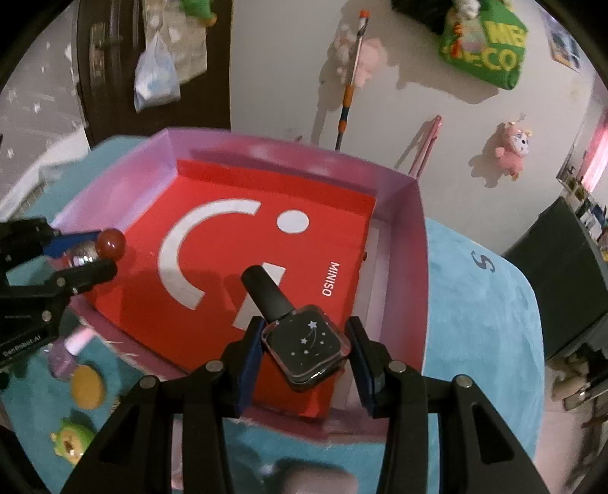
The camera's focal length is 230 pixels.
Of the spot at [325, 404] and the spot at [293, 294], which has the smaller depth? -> The spot at [325, 404]
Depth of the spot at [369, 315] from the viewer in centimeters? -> 18.6 centimetres
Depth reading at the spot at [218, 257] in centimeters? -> 20.5 centimetres
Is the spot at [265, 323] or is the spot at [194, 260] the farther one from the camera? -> The spot at [194, 260]
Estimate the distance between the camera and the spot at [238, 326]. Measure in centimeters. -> 16.9 centimetres
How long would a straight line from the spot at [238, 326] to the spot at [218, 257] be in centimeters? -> 7.2 centimetres
